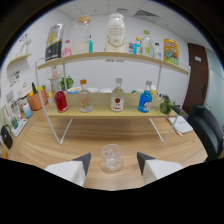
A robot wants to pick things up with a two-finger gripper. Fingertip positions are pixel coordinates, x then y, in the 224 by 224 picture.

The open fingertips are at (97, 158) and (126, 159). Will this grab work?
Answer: Yes

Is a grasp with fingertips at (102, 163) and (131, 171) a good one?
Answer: No

